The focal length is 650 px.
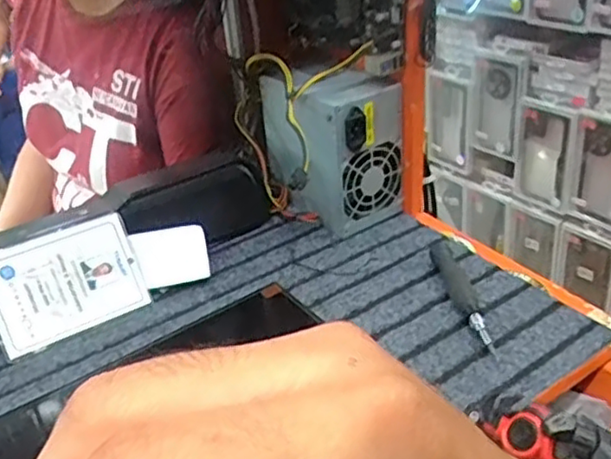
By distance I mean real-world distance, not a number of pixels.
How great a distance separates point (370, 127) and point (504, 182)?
2.268 feet

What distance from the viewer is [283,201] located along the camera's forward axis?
76.7 centimetres

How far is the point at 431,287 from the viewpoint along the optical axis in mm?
611

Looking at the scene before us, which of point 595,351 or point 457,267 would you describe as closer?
point 595,351

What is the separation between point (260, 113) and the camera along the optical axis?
0.76 meters

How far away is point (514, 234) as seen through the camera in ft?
4.16

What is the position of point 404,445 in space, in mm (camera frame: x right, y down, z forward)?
(17, 38, 115)

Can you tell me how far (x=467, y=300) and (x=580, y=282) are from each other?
2.319 feet

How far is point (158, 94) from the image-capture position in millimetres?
770

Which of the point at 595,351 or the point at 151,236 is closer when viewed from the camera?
the point at 595,351

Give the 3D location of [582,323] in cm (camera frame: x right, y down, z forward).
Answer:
(23.5, 8.0, 55.5)

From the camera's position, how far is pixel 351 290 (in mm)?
624

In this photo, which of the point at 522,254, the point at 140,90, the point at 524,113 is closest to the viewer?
the point at 140,90

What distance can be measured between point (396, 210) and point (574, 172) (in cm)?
52.5

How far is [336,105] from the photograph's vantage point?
62.4 cm

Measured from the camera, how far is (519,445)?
0.18 meters

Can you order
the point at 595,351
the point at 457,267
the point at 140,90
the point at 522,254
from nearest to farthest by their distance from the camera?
the point at 595,351 < the point at 457,267 < the point at 140,90 < the point at 522,254

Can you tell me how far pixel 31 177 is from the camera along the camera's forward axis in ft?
3.39

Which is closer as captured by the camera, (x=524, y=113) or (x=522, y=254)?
(x=524, y=113)

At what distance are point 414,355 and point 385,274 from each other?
11.5 cm

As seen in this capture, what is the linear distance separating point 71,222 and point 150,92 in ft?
0.71

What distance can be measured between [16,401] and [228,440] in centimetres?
49.0

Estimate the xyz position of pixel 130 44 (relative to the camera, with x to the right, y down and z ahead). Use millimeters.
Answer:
(-209, -221, 779)
